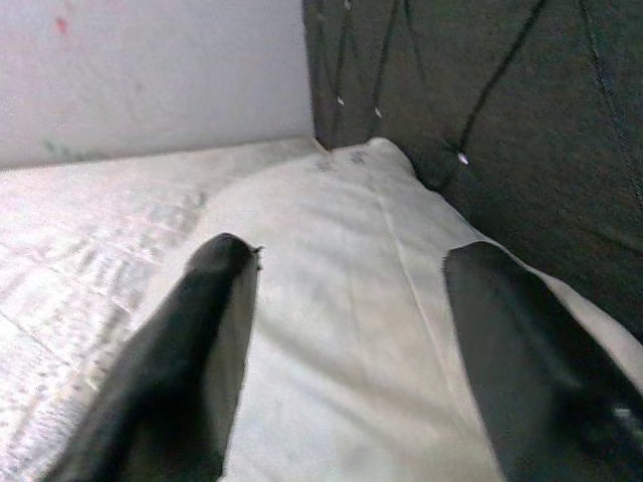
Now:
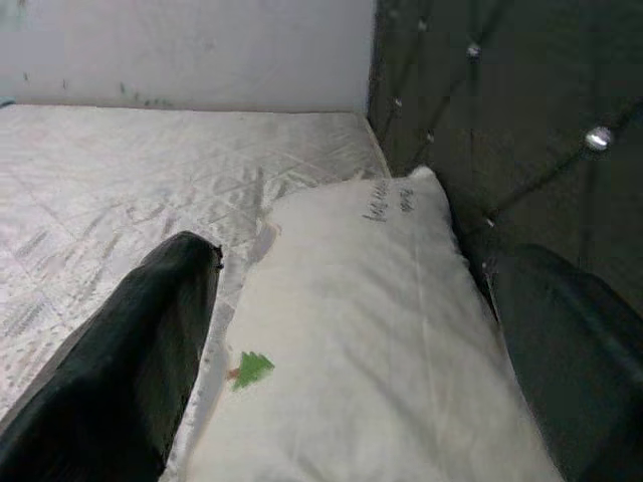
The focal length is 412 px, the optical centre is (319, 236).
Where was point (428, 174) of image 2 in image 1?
[381, 141]
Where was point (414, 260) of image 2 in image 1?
[374, 194]
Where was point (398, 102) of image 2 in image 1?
[340, 101]
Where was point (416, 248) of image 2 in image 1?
[375, 186]
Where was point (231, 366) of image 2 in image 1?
hidden
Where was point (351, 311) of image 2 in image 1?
[292, 252]
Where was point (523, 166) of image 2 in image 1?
[485, 52]
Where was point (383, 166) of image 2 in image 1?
hidden
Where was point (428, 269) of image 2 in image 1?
[394, 200]
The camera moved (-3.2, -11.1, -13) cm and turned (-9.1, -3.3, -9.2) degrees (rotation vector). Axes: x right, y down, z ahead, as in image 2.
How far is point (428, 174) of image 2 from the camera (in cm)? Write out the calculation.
In image 1: (381, 141)
Lens distortion: small
Without the rotation = (381, 141) rotated by (9.1, 3.3, 9.2) degrees = (430, 82)
Disparity in y = 82 - 174 = -92 px
Pixels from centre = 82 - 236 = -154 px
Depth = (focal length * move down - pixels from centre * move ahead) / disparity = (412 * (-11.1) - (-154) * (-13)) / (-92) = (-4573.2 - 2002) / (-92) = -6575.2 / (-92) = 71.5 cm
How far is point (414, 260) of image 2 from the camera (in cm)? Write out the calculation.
In image 1: (374, 194)
Lens distortion: small
Without the rotation = (374, 194) rotated by (9.1, 3.3, 9.2) degrees = (412, 138)
Disparity in y = 138 - 260 = -122 px
Pixels from centre = 138 - 236 = -98 px
Depth = (focal length * move down - pixels from centre * move ahead) / disparity = (412 * (-11.1) - (-98) * (-13)) / (-122) = (-4573.2 - 1274) / (-122) = -5847.2 / (-122) = 47.9 cm
